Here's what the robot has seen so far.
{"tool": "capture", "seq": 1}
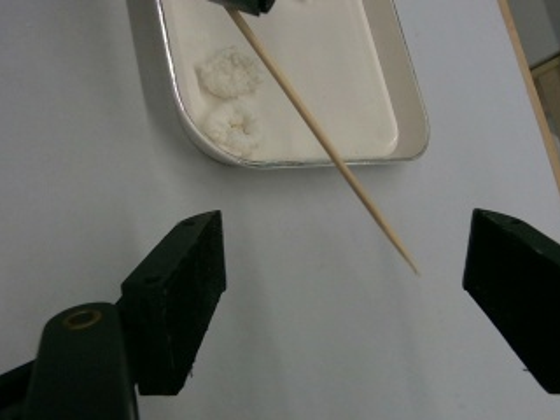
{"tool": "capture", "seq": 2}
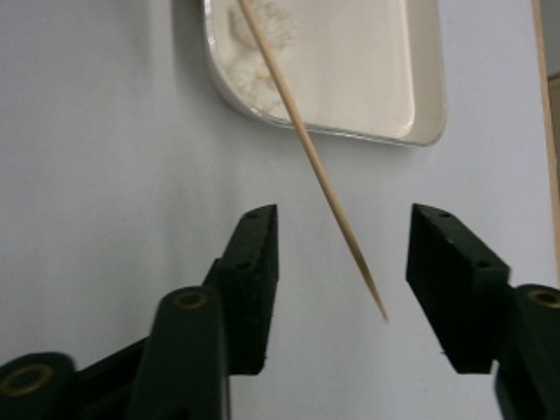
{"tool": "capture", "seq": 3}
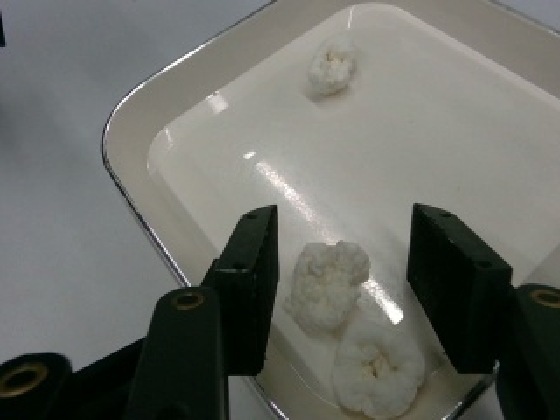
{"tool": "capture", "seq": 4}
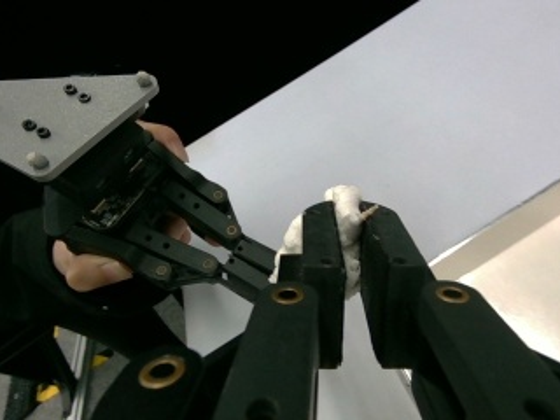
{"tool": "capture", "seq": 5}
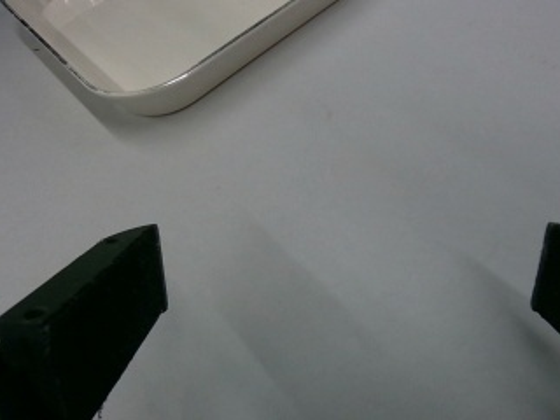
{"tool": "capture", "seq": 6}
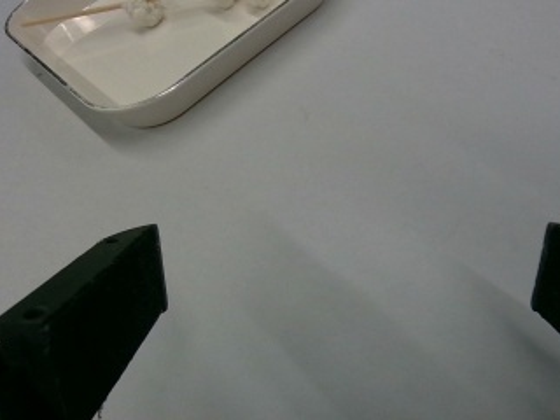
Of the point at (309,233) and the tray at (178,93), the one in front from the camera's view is the point at (309,233).
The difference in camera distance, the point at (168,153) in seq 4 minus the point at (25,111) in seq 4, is 4.6 cm.
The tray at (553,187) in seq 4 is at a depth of 18.8 cm.
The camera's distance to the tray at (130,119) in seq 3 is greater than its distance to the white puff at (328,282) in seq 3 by 4.3 cm.
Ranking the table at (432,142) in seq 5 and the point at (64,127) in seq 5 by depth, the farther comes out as the point at (64,127) in seq 5.
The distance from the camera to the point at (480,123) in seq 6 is 14.0 cm.
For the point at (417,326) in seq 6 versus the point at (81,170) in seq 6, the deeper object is the point at (81,170) in seq 6.
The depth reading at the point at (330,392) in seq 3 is 10.2 cm.
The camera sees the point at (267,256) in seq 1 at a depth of 16.1 cm.
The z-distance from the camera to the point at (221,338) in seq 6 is 12.0 cm.
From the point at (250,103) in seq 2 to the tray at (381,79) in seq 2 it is 10.4 cm.
